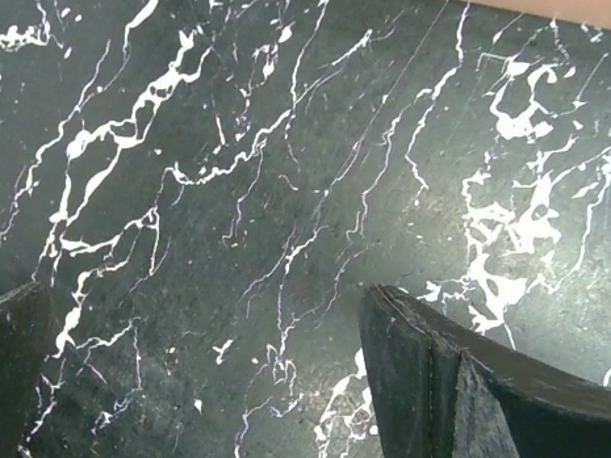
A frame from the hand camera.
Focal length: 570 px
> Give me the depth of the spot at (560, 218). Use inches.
11.5 inches
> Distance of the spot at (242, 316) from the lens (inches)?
12.6 inches
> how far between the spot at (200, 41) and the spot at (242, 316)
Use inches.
6.6 inches
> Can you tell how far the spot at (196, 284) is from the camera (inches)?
12.9 inches
